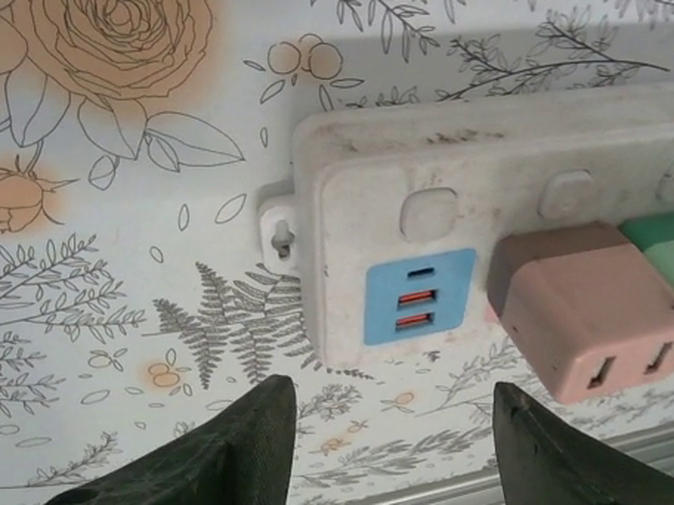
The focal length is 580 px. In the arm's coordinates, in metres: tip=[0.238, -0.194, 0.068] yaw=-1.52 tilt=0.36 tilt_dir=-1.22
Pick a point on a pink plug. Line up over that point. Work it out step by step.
Pink plug: pixel (586, 309)
Going straight down, the gripper lands at: (356, 309)
Offset right in the picture ≈ 0.055 m
Offset up in the picture ≈ 0.011 m
Picture right, in the arm's axes = (cos(yaw), sin(yaw)) = (cos(-1.52), sin(-1.52)) = (0.051, -0.999)
Picture up, in the arm's axes = (-sin(yaw), cos(yaw)) = (0.999, 0.051)
Move = offset right · picture right + offset up · picture up = 0.055 · (0.051, -0.999) + 0.011 · (0.999, 0.051) = (0.014, -0.054) m
Target = tip + move = (0.238, -0.194) + (0.014, -0.054) = (0.252, -0.248) m
Distance to move = √(0.014² + (-0.054)²) = 0.056 m
Lined up before moving (within 0.02 m)? 0.056 ≥ 0.02, so no
